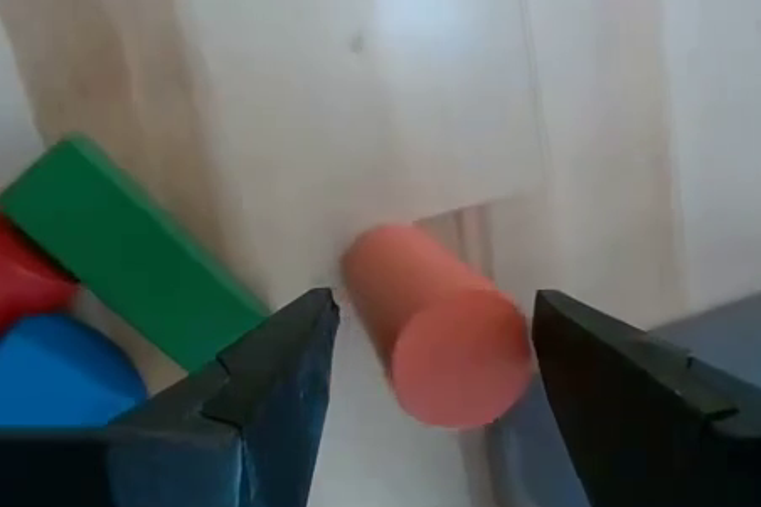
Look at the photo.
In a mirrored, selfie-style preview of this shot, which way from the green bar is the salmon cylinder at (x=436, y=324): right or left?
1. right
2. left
2.
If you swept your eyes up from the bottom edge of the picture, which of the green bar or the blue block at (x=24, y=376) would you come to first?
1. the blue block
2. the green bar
1.
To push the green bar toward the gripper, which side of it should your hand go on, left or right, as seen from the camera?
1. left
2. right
1.
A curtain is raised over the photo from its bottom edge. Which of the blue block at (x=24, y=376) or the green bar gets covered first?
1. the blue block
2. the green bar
1.
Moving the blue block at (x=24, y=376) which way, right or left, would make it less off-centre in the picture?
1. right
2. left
1.
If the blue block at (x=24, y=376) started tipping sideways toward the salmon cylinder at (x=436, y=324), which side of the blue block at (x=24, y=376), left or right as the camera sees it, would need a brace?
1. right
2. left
1.
